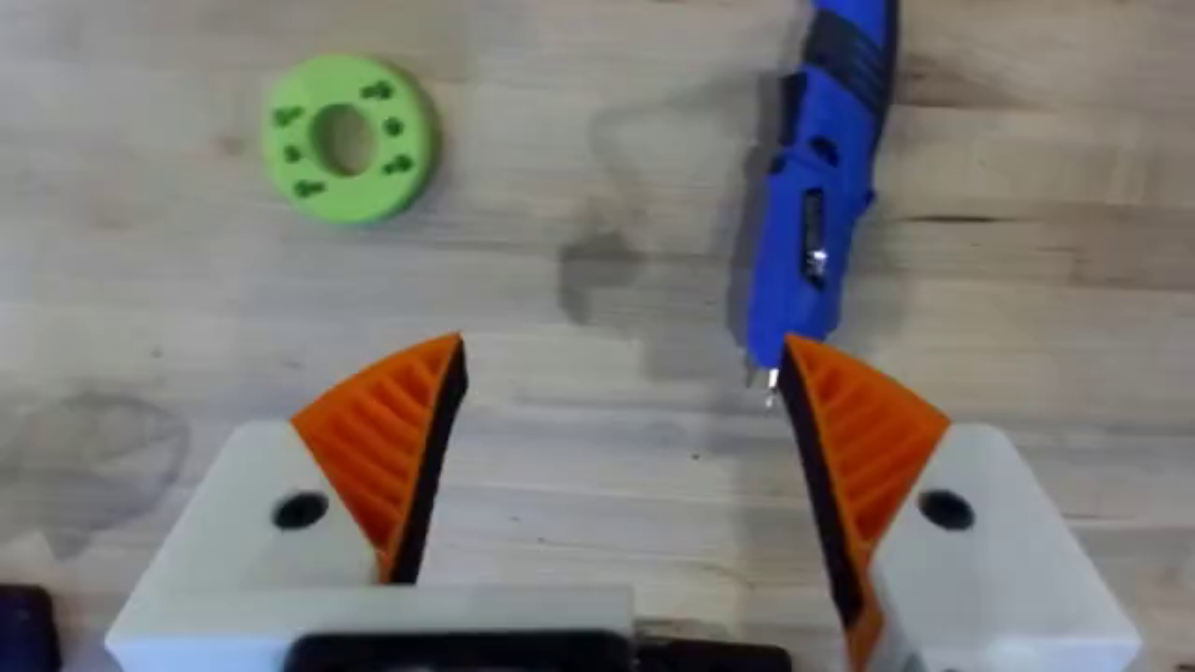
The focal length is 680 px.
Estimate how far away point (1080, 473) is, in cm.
41.5
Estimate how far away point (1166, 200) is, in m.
0.380
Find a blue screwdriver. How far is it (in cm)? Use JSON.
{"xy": [820, 178], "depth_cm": 34.5}
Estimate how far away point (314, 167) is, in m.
0.379
